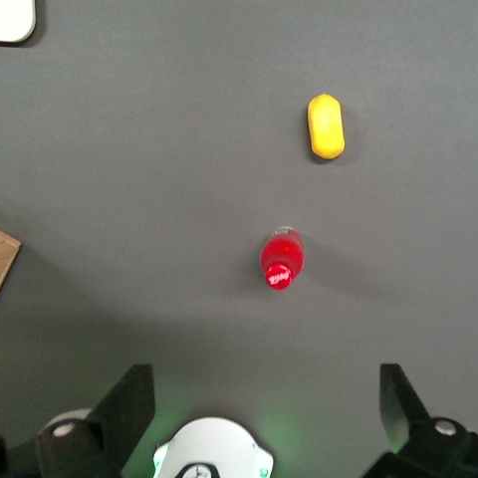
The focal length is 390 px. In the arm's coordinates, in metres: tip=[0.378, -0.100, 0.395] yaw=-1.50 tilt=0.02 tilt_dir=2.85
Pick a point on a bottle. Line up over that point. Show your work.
Bottle: pixel (283, 259)
Going straight down, the gripper lands at: (280, 256)
Error right in the picture: about 0.003 m
Error up in the picture: about -0.002 m
Picture right, in the arm's axes = (cos(yaw), sin(yaw)) = (cos(-1.50), sin(-1.50)) = (0.071, -0.997)
Picture up, in the arm's axes = (-sin(yaw), cos(yaw)) = (0.997, 0.071)
Move = error right * picture right + error up * picture up = 0.003 * (0.071, -0.997) + (-0.002) * (0.997, 0.071) = (-0.002, -0.003) m
Target = tip + move = (0.378, -0.100) + (-0.002, -0.003) = (0.376, -0.103) m
Distance to move = sqrt((-0.002)^2 + (-0.003)^2) = 0.004 m
Already lined up (within 0.02 m)? 0.004 < 0.02, so yes
